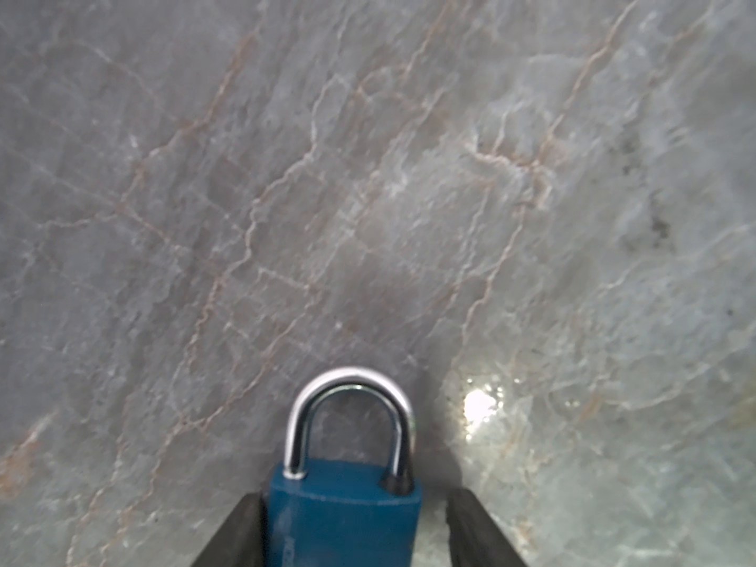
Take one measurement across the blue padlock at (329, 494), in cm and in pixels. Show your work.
Physical size ≈ 3.6 cm
Edge pixels: (269, 485), (419, 509)
Size in the image = √((419 - 269)² + (509 - 485)²) = 152 px
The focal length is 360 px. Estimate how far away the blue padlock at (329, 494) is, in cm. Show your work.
Distance from the camera = focal length × physical size / size in the image = 360 × 3.6 / 152 = 8.5 cm
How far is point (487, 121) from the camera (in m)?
0.080
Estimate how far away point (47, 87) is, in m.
0.082
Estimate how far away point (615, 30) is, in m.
0.076
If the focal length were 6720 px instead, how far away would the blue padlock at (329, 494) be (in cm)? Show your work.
Distance from the camera = focal length × physical size / size in the image = 6720 × 3.6 / 152 = 159.2 cm
